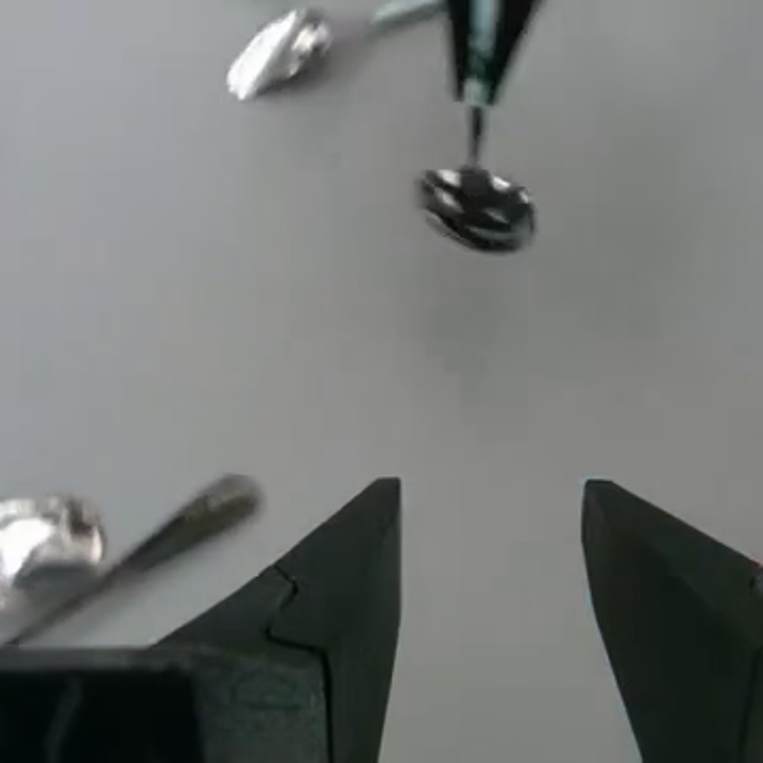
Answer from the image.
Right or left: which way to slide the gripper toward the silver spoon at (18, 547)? left
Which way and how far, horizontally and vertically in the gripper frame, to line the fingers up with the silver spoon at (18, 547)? left 16.1 centimeters and down 8.4 centimeters
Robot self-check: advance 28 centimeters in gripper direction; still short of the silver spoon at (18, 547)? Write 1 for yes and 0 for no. 0
